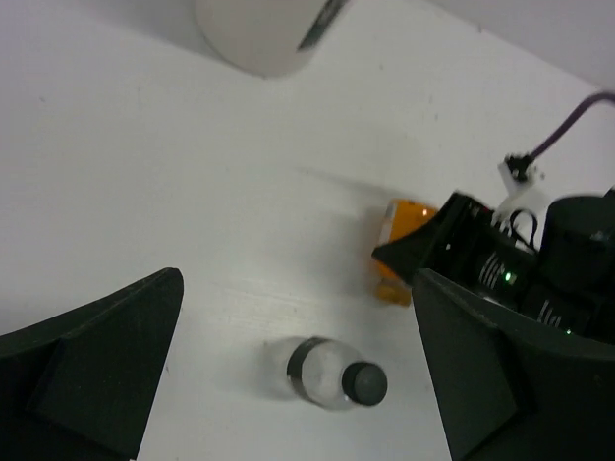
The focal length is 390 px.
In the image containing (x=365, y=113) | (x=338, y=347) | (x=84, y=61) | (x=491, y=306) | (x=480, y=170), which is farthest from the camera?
(x=480, y=170)

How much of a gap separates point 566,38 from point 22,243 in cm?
82.8

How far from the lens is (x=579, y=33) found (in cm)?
63.2

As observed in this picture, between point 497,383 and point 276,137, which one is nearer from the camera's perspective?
point 497,383

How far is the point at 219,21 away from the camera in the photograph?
40.0 centimetres

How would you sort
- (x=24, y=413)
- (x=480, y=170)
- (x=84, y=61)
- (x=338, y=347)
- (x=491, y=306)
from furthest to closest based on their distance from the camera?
(x=480, y=170), (x=84, y=61), (x=338, y=347), (x=491, y=306), (x=24, y=413)

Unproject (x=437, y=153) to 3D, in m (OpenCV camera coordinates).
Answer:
(0.184, -0.108, 0.539)

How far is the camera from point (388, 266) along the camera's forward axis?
0.408 m

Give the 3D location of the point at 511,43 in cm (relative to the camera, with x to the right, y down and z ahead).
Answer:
(35.7, -32.7, 66.5)

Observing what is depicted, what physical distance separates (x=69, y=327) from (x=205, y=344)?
29.6 cm

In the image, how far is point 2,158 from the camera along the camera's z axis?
0.342m

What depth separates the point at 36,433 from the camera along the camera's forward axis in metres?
0.074

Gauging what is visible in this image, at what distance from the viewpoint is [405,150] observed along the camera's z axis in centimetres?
51.9

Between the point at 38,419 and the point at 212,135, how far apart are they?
37.9 cm

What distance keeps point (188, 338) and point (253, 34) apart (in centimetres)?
31.1

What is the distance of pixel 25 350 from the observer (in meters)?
0.072

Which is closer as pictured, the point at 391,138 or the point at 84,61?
the point at 84,61

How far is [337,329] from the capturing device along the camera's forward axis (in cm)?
42.1

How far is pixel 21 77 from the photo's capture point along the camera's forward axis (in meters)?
0.364

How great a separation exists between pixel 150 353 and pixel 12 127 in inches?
13.56

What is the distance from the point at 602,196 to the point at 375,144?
0.912 feet

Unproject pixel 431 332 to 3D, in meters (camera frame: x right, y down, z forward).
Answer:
(0.041, 0.034, 0.126)

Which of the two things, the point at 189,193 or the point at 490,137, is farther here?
the point at 490,137
